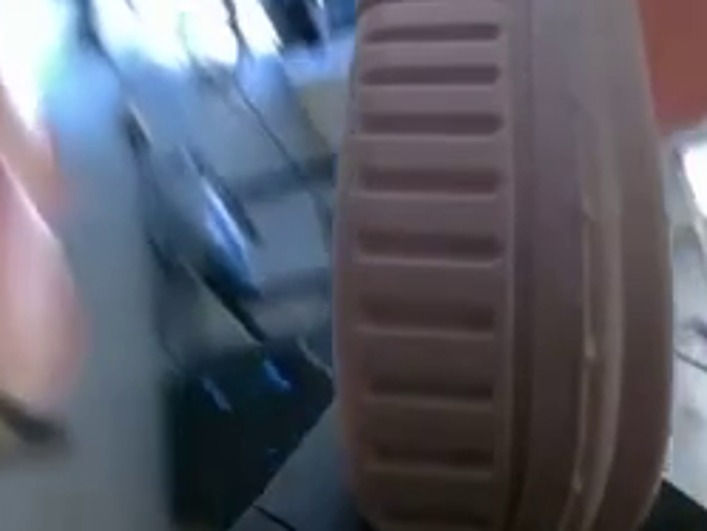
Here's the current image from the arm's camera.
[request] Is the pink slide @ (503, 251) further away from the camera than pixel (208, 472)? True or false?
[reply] False
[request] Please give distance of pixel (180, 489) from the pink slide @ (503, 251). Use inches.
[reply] 123 inches
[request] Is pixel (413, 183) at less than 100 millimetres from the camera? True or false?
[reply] True
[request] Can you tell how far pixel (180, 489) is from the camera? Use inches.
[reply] 120 inches
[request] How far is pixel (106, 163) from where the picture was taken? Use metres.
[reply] 3.23 metres
